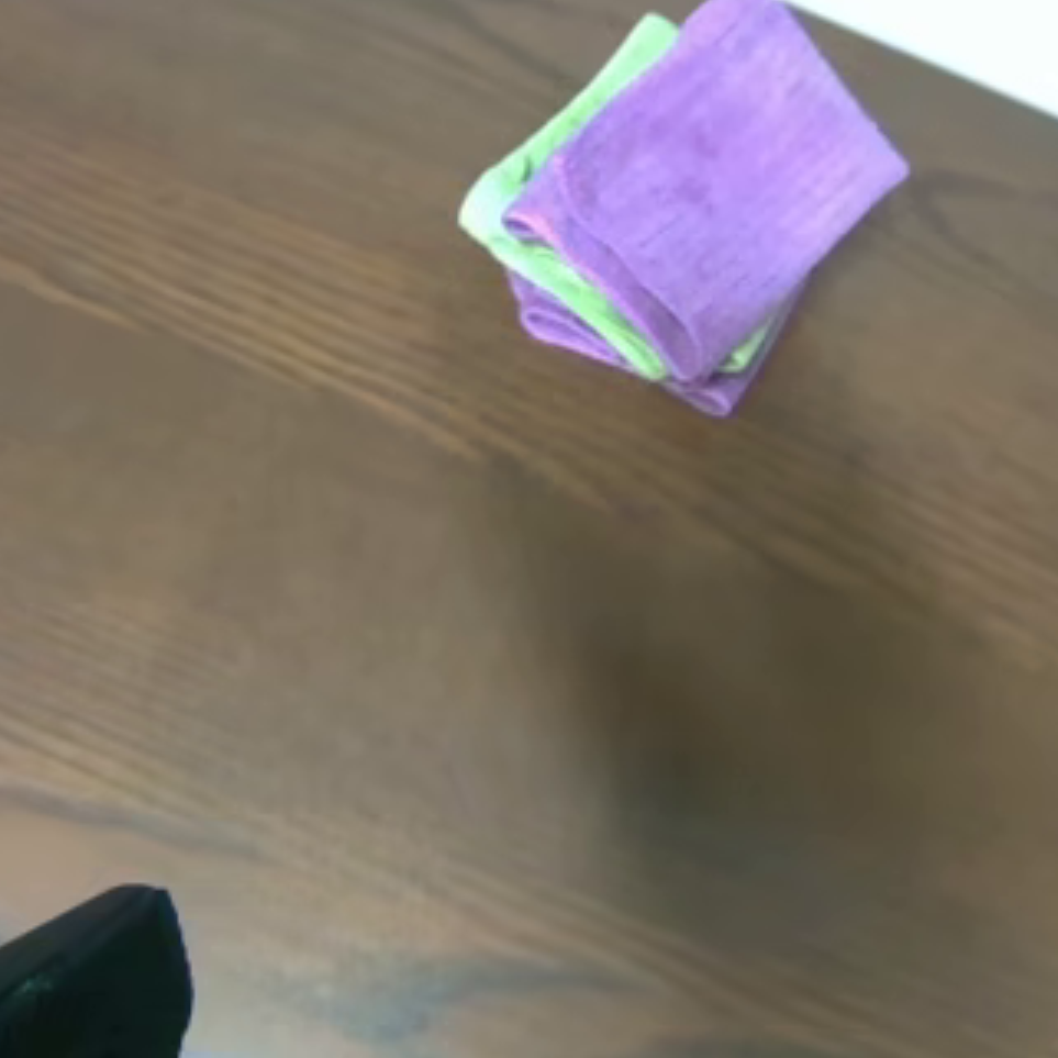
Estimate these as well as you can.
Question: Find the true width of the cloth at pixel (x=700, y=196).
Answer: Around 10.6 centimeters across.

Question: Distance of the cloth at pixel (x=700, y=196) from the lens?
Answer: Looks like 43.9 centimeters.

